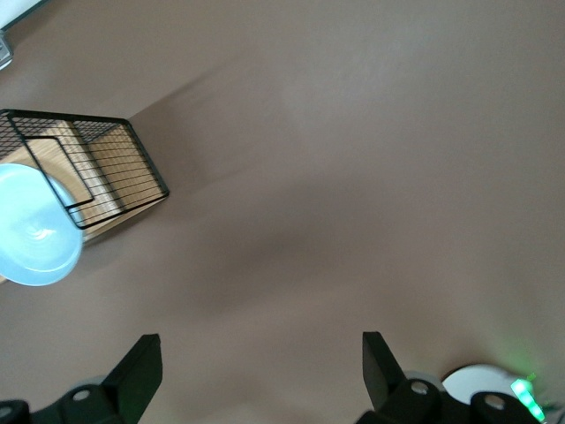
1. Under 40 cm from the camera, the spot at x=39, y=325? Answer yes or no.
No
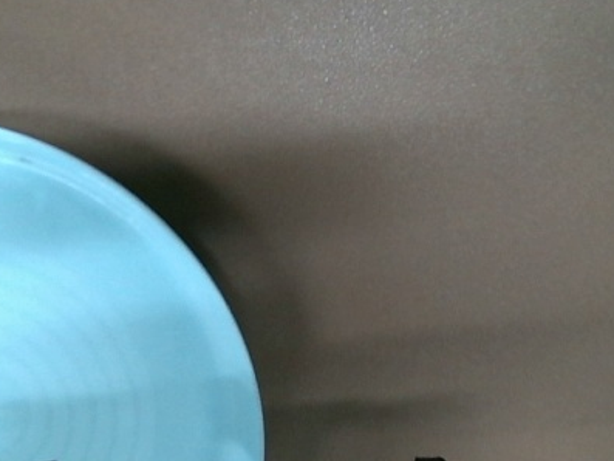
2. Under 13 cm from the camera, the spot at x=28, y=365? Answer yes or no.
No
